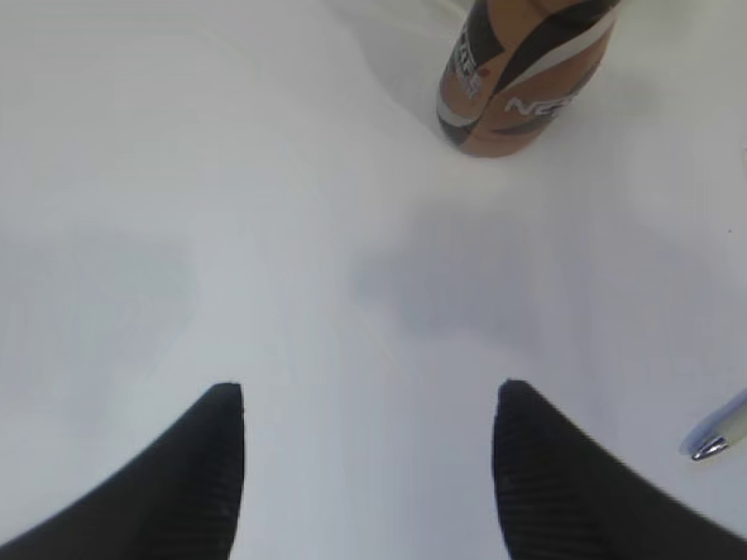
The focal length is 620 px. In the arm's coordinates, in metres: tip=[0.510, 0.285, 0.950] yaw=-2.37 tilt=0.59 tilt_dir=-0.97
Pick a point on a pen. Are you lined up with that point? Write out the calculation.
Pen: pixel (729, 431)
Where the gripper would land: (322, 411)
Offset right in the image ≈ 0.194 m
Offset up in the image ≈ -0.009 m
Image right, in the arm's axes = (cos(yaw), sin(yaw)) = (cos(-2.37), sin(-2.37)) = (-0.717, -0.697)
Image up, in the arm's axes = (-sin(yaw), cos(yaw)) = (0.697, -0.717)
Move = offset right * image right + offset up * image up = 0.194 * (-0.717, -0.697) + (-0.009) * (0.697, -0.717) = (-0.145, -0.129) m
New position = tip + move = (0.510, 0.285) + (-0.145, -0.129) = (0.365, 0.156) m
Distance to move = sqrt((-0.145)^2 + (-0.129)^2) = 0.194 m
Lined up (within 0.02 m)? 0.194 >= 0.02, so no
